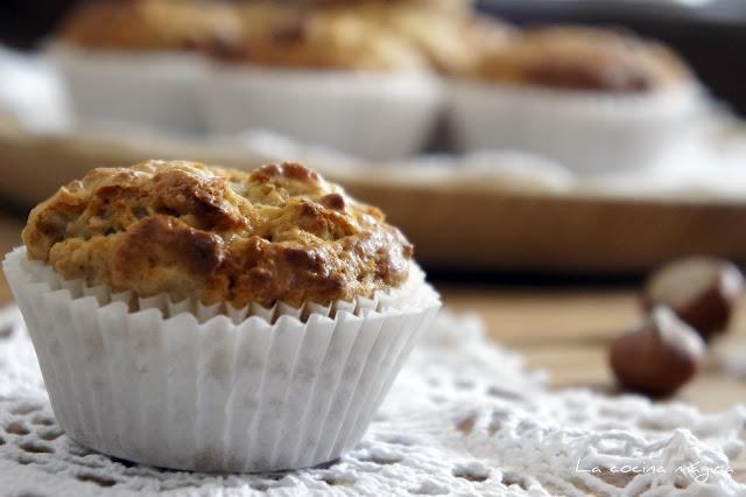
Input: Could a parallel gripper set to 3.6 cm close around the hazelnut located at <657, 355>? Yes or no?
Output: yes
Input: Next: overall length of the baked muffin crust located at <218, 235>. Reply in plain English.
Output: Lengthwise, the baked muffin crust located at <218, 235> comes in at around 6 cm.
Input: Before I go further, how long is the muffin located at <577, 99>? Reply in plain English.
Output: The longest measurement of the muffin located at <577, 99> is around 7 cm.
Input: Can I get the width of the brown nut located at <697, 292>? Reply in plain English.
Output: The brown nut located at <697, 292> has a width of 2 cm.
Input: Which one is less deep in the scene, the brown nut located at <697, 292> or the white paper cupcake liner located at <576, 124>? Reply in plain English.
Output: Comparing how far the brown nut located at <697, 292> and the white paper cupcake liner located at <576, 124> are from the camera, the nearer is the brown nut.
Input: Of the two, the hazelnut located at <657, 355> and the muffin located at <577, 99>, which one is farther back? Reply in plain English.
Output: Of the hazelnut located at <657, 355> and the muffin located at <577, 99>, the more remote from the camera is the muffin.
